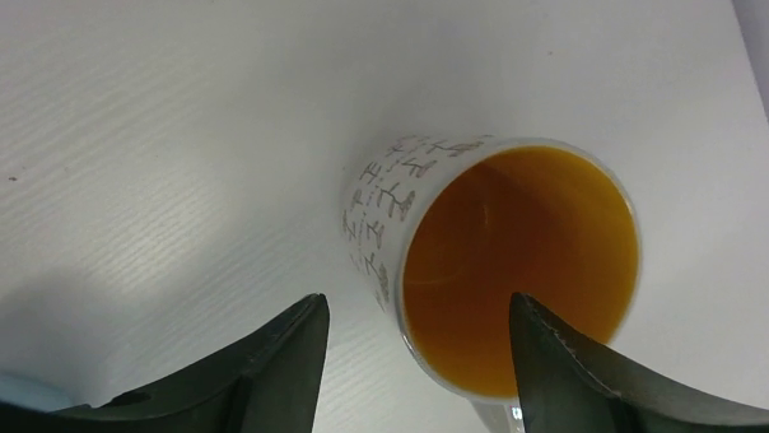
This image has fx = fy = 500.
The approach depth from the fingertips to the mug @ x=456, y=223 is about 10 centimetres.
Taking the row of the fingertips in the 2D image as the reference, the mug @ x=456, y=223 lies above it.
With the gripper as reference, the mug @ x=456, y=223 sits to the right.
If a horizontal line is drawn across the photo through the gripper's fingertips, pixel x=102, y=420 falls below it.
